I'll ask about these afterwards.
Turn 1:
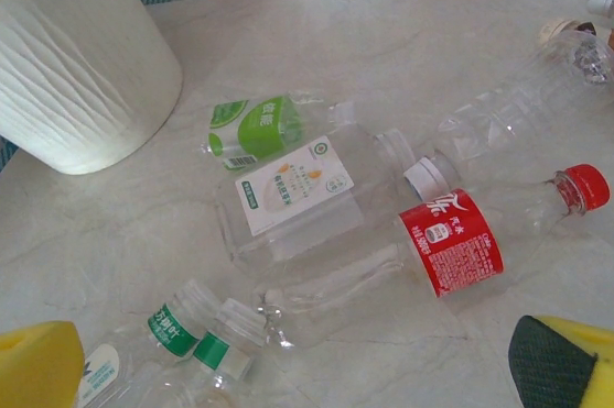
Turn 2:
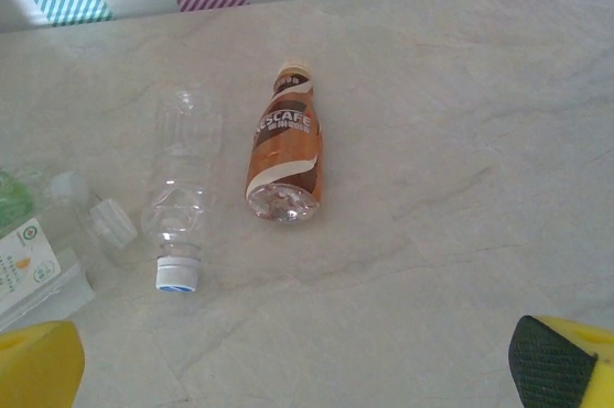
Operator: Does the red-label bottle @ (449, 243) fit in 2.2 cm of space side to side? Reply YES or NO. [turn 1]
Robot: NO
